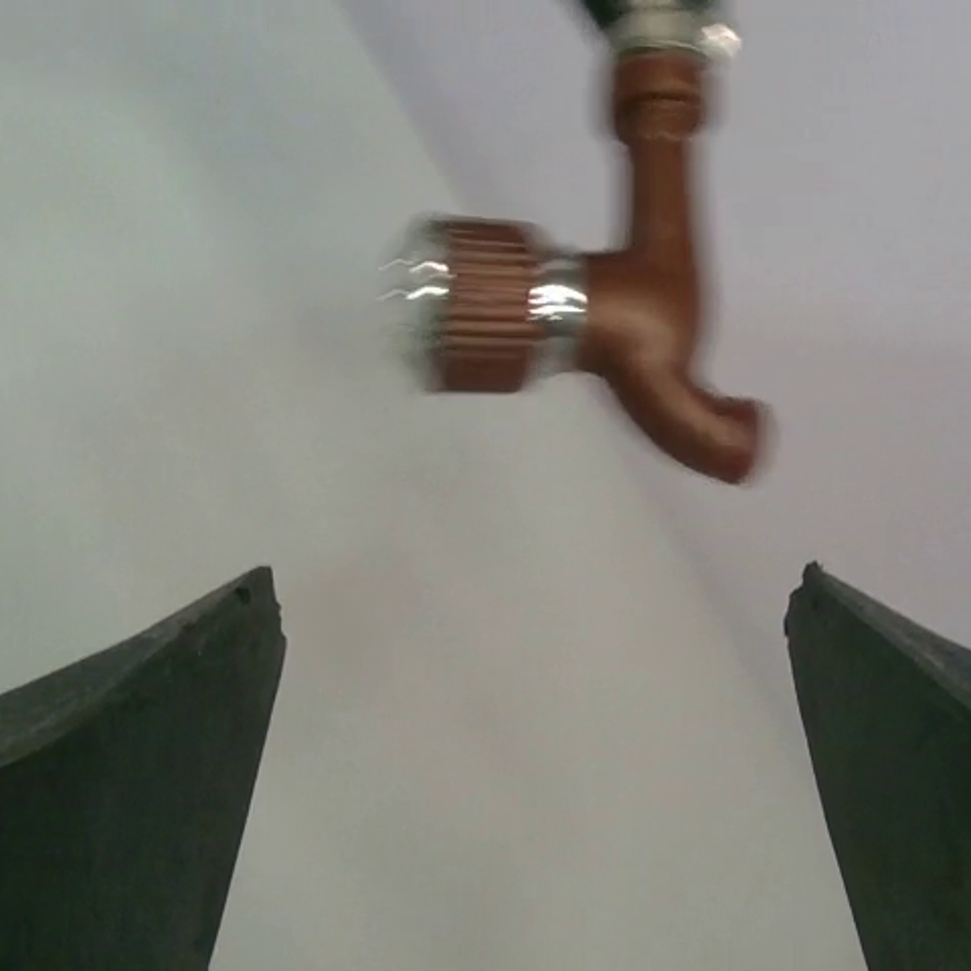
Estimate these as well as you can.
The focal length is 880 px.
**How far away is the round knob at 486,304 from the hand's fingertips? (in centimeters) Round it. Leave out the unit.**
6

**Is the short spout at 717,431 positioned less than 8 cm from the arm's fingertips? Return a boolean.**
True

